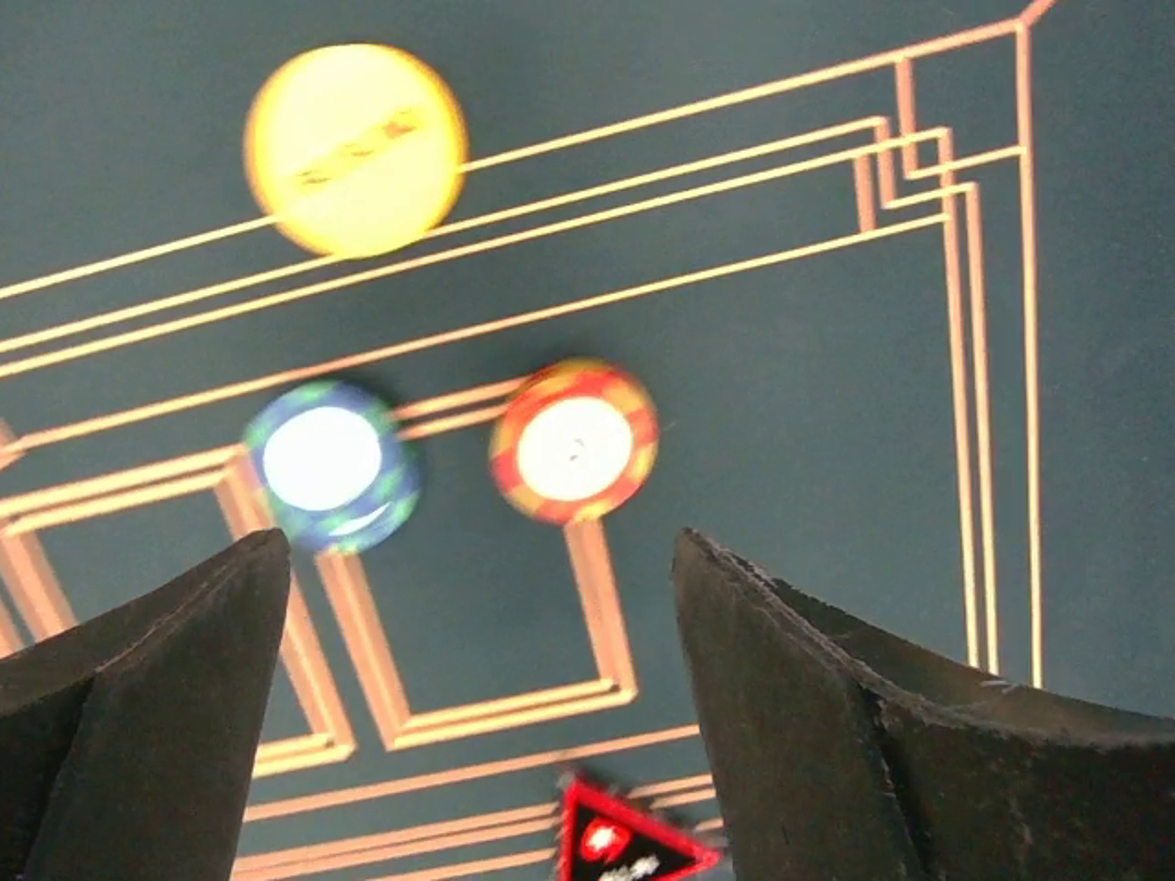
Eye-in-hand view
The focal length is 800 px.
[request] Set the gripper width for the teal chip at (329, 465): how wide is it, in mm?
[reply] The real width of the teal chip at (329, 465) is roughly 41 mm.
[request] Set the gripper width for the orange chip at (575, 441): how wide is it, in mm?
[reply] The real width of the orange chip at (575, 441) is roughly 41 mm.
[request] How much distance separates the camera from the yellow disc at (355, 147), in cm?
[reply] Looking through the camera, the yellow disc at (355, 147) is about 19.4 cm away.
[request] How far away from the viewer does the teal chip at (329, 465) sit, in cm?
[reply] In camera coordinates, the teal chip at (329, 465) has a depth of 21.4 cm.
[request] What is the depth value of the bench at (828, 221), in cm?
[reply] The distance between the lens and the bench at (828, 221) is 20.1 cm.
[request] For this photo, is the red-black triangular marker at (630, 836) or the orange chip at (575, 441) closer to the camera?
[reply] From the camera's viewpoint, the closer of the red-black triangular marker at (630, 836) and the orange chip at (575, 441) is the orange chip.
